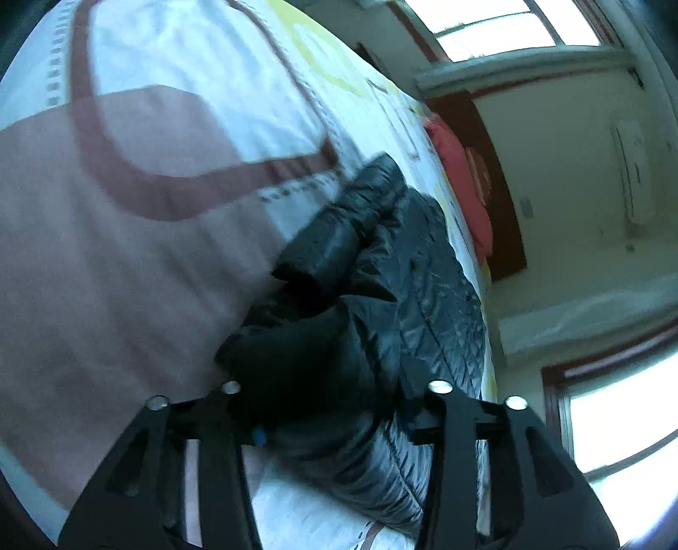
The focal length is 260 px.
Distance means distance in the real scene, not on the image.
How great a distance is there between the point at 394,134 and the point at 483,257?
3.828 feet

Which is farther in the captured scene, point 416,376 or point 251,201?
point 251,201

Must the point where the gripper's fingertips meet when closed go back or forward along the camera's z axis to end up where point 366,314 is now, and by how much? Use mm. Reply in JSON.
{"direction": "back", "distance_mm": 28}

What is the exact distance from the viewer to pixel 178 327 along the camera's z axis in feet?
0.287

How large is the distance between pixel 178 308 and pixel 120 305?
25mm

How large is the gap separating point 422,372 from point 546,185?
2101 millimetres

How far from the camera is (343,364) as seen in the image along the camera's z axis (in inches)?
3.45

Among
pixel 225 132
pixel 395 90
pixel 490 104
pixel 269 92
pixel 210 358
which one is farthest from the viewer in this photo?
pixel 490 104

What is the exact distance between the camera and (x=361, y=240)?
16.0 centimetres

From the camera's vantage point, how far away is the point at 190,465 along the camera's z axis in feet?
0.231

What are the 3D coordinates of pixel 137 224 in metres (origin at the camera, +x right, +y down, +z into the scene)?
(-0.081, -0.020, 0.080)

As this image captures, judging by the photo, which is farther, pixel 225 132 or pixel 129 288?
pixel 225 132

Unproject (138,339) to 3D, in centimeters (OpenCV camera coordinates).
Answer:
(-7.3, 2.4, 7.2)

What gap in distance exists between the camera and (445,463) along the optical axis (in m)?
0.046

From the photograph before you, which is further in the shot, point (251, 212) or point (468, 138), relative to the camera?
point (468, 138)

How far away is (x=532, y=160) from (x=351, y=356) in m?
2.069

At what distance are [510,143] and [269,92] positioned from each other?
6.343 feet

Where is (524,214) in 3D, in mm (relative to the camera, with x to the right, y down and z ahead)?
(1404, -450, 1570)

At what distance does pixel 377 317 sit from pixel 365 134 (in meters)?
0.296

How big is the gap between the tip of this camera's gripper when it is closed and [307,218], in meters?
0.086

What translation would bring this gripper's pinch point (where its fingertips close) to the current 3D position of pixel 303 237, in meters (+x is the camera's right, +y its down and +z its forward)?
(-0.020, -0.056, 0.015)

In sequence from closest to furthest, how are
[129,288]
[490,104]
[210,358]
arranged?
[129,288], [210,358], [490,104]

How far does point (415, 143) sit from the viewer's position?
2.259ft

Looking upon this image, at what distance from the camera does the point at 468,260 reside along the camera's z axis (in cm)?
91.3

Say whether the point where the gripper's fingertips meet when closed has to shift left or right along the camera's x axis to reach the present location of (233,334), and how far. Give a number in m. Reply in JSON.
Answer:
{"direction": "left", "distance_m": 0.046}

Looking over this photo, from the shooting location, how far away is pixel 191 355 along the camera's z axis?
8.9 centimetres

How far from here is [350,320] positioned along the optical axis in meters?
0.096
